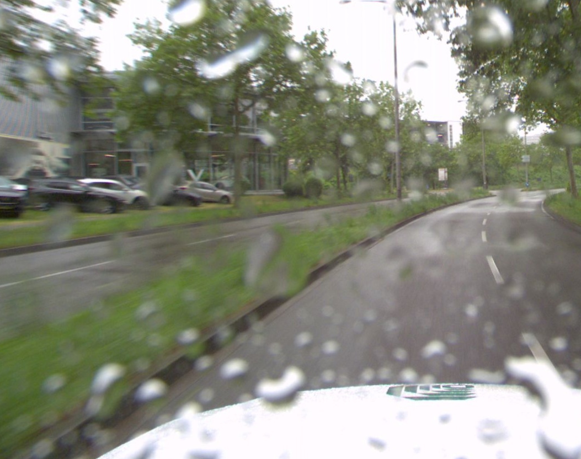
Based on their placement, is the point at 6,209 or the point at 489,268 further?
the point at 6,209

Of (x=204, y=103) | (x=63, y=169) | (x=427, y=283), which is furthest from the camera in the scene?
(x=63, y=169)

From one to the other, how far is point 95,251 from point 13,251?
67.6 inches

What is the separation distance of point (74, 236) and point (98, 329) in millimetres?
12521

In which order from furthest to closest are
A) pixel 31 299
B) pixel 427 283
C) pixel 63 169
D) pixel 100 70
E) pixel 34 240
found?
pixel 63 169 > pixel 100 70 > pixel 34 240 > pixel 427 283 > pixel 31 299

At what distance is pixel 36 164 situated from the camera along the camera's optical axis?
39987 millimetres

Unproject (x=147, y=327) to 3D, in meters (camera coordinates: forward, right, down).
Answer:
(5.04, -1.12, 0.79)

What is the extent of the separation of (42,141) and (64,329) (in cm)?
3844

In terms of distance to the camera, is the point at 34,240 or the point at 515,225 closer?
the point at 34,240

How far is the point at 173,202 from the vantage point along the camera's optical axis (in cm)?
3532

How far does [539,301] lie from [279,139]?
125ft

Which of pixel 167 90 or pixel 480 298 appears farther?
pixel 167 90

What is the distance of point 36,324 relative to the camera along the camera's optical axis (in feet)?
18.3

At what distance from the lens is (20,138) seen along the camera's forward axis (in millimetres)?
38286

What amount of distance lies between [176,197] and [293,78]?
509 inches

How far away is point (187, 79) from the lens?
2808cm

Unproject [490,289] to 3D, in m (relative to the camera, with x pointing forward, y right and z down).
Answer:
(7.28, 2.85, 0.87)

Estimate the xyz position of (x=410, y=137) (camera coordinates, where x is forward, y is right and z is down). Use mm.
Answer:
(56960, 13301, -9895)

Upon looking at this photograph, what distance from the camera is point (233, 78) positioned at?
28.1 m

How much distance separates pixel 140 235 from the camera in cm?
1867

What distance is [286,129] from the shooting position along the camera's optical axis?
139 ft

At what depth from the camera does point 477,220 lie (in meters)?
20.3

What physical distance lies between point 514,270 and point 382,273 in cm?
233
